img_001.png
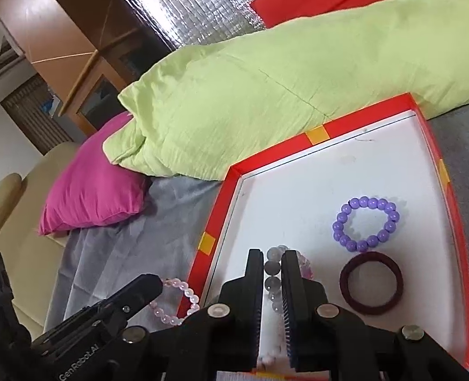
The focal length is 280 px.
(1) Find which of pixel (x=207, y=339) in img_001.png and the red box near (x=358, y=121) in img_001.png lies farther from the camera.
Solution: red box near (x=358, y=121) in img_001.png
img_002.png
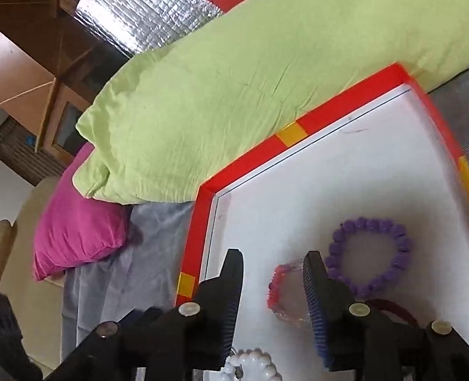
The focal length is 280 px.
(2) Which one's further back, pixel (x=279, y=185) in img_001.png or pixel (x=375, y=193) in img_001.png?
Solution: pixel (x=279, y=185) in img_001.png
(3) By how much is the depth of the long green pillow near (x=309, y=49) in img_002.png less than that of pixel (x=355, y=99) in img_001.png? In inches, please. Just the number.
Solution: 2.6
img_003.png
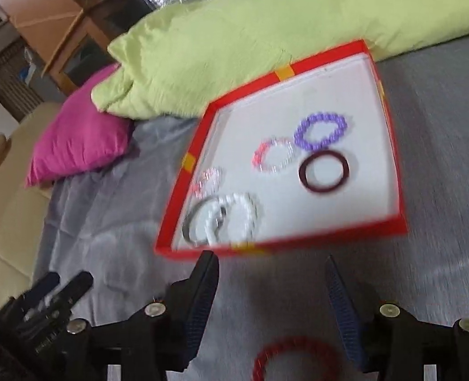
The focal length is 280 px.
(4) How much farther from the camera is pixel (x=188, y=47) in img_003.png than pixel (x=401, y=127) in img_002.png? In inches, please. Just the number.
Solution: 8.9
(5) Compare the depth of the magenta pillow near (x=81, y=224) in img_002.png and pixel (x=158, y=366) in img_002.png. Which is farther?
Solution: magenta pillow near (x=81, y=224) in img_002.png
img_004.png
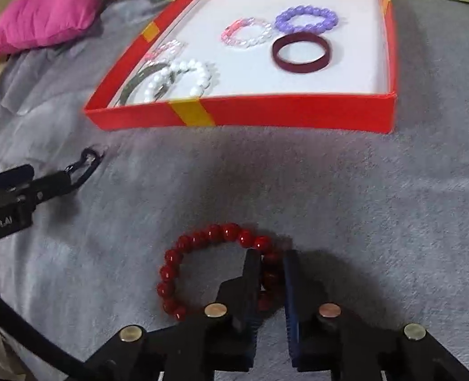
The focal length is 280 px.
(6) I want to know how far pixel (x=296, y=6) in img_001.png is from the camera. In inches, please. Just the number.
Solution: 25.5
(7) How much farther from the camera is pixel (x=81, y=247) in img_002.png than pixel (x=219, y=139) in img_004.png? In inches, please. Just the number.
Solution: 14.5
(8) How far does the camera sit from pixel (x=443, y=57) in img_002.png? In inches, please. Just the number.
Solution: 5.9
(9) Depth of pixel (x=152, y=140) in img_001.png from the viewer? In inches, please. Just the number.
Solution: 17.3
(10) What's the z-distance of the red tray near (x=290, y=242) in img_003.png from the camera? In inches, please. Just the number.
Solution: 8.0
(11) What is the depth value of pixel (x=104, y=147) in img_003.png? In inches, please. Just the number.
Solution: 23.4
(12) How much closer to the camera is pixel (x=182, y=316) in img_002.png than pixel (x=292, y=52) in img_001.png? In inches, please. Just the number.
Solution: 8.8
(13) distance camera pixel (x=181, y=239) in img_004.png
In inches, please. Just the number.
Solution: 5.8
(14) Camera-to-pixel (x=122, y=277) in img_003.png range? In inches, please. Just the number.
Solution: 14.4
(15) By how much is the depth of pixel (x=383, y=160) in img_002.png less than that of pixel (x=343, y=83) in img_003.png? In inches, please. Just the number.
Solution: 4.8
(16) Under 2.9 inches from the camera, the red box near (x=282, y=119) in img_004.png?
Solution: no
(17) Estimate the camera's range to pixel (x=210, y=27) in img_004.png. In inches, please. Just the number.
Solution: 10.7
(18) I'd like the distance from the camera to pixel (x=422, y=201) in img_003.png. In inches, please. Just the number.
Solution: 6.8
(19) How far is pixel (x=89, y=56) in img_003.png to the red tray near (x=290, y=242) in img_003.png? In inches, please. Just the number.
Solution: 42.9
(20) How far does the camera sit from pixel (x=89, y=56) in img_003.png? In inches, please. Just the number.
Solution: 35.2
